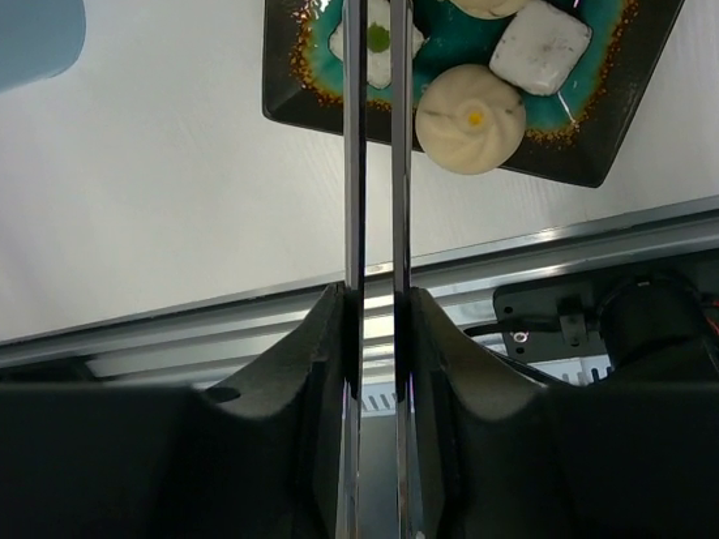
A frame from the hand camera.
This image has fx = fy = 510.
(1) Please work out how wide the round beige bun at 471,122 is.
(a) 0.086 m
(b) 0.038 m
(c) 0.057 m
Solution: (c) 0.057 m
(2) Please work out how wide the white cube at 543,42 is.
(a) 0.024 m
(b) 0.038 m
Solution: (b) 0.038 m
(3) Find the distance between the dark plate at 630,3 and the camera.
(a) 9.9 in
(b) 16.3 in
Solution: (a) 9.9 in
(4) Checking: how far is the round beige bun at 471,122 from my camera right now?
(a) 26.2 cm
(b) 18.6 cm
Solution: (a) 26.2 cm
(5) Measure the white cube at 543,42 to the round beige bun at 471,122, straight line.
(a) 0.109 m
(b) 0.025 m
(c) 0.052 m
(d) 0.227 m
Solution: (c) 0.052 m
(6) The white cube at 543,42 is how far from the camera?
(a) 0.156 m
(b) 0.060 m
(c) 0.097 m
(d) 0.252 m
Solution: (d) 0.252 m
